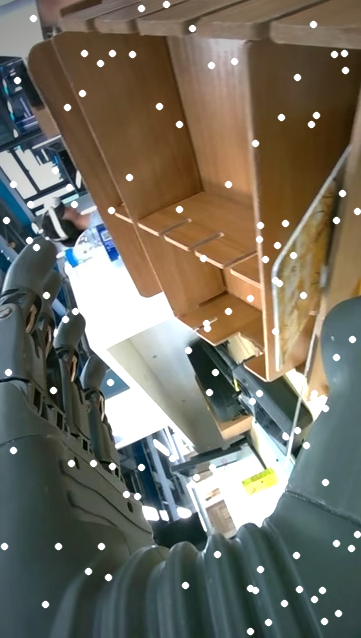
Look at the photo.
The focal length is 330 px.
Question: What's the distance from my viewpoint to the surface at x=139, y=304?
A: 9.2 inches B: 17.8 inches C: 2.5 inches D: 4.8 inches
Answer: B

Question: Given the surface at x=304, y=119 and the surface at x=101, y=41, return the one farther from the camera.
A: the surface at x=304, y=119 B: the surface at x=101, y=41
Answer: B

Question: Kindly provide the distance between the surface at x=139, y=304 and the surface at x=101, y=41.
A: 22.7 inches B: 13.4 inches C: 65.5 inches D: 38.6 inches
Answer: B

